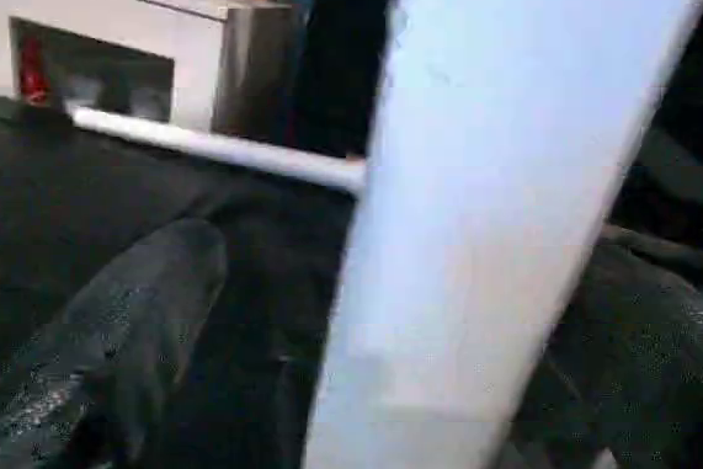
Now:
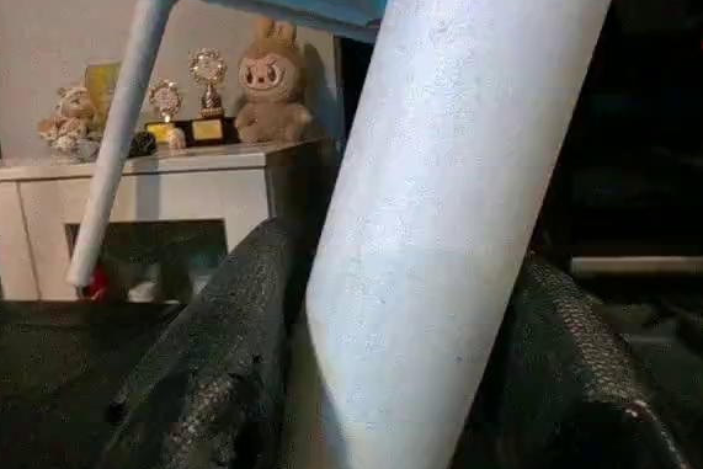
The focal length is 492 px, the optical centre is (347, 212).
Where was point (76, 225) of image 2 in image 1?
[22, 22]
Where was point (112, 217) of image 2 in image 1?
[61, 24]
